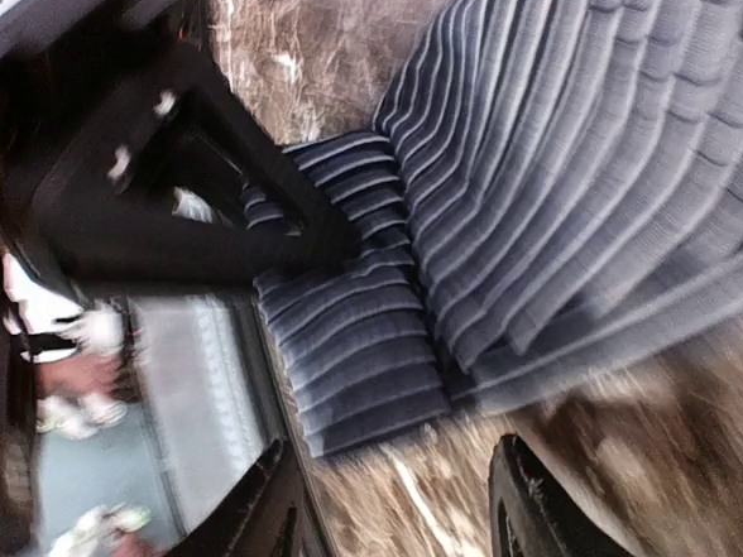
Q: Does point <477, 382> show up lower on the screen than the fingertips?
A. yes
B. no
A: B
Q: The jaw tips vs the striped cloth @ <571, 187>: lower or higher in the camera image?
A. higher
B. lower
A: B
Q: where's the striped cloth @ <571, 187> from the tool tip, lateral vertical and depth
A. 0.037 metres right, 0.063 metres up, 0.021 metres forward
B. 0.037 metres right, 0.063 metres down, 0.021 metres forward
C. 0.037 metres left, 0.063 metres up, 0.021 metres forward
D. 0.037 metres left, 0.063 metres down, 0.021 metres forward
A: A
